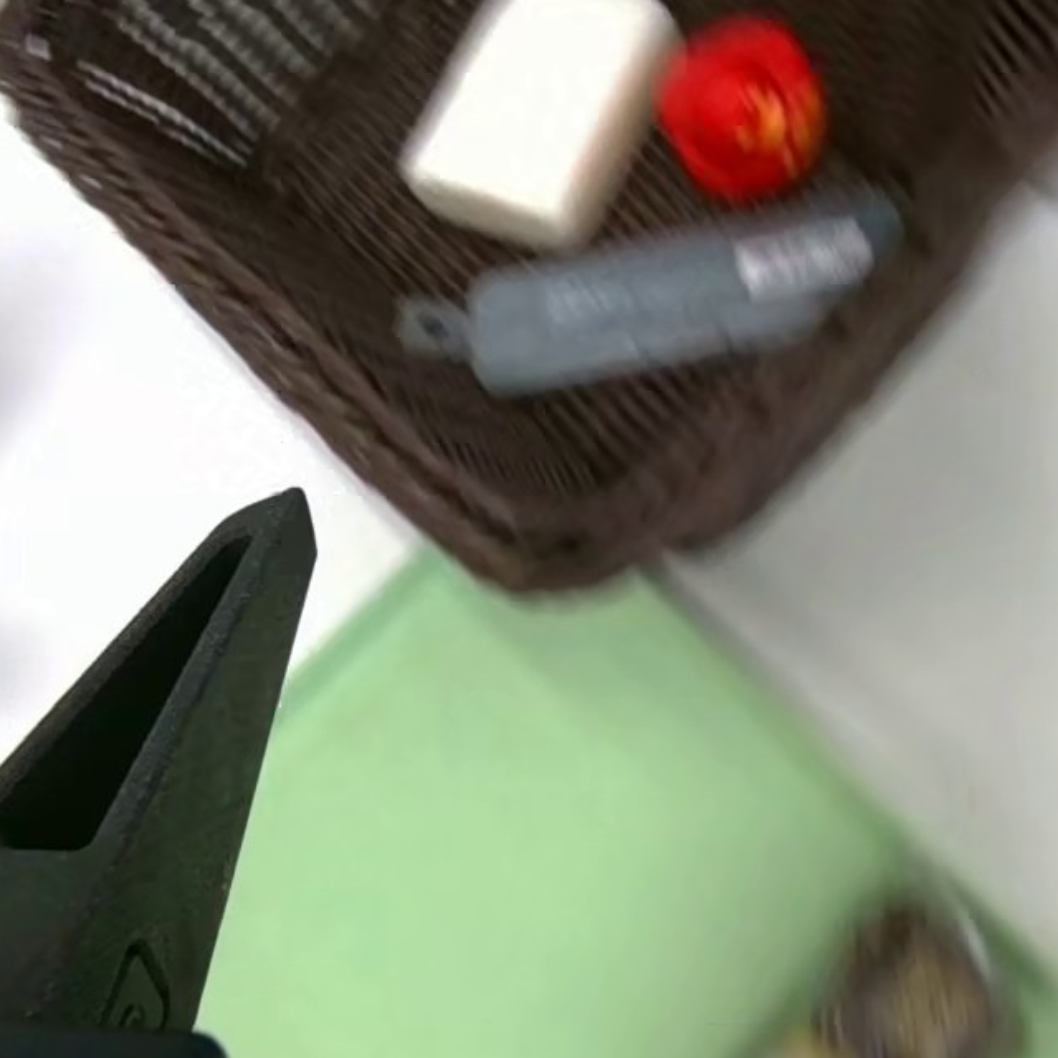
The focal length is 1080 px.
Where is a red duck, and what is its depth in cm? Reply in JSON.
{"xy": [741, 103], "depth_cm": 31.0}
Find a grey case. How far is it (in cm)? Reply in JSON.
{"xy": [648, 305], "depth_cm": 30.3}
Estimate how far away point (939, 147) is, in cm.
29.4
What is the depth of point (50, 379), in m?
0.41
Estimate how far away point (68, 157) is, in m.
0.29
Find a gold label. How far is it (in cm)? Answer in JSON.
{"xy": [905, 1027], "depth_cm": 22.4}
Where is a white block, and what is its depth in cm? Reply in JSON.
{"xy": [541, 106], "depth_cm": 32.6}
